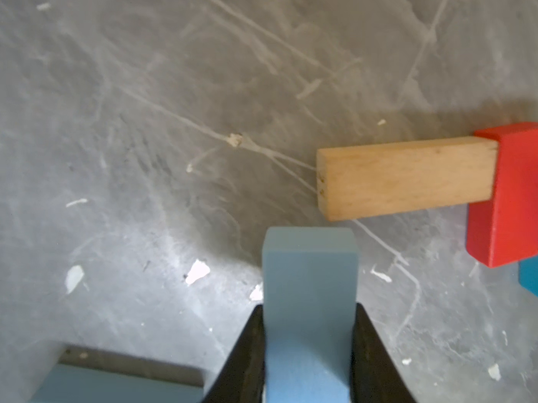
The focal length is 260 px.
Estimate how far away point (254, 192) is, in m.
0.103
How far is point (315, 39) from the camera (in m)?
0.094
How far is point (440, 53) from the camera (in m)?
0.106
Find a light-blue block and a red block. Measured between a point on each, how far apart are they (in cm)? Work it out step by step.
Light-blue block: pixel (309, 257), depth ≈ 7.3 cm
Red block: pixel (506, 219), depth ≈ 11.6 cm
Difference across the image ≈ 9.0 cm
Depth difference = 11.6 - 7.3 = 4.3 cm
Total distance = √(difference across the image² + depth difference²) = √(9.0² + 4.3²) = 10.0 cm
